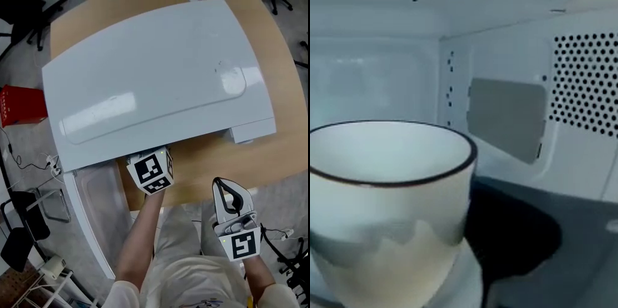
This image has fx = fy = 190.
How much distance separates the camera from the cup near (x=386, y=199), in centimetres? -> 5.5 cm
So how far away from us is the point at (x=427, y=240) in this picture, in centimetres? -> 7.2 cm
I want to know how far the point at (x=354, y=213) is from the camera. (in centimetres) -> 5.5 cm
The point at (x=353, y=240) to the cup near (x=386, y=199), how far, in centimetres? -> 2.3 cm
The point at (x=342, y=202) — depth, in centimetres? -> 5.3 cm
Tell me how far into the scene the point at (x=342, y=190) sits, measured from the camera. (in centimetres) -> 5.1 cm
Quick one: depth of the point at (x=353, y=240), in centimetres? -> 6.0 cm
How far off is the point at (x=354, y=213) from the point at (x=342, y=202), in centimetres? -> 0.5 cm
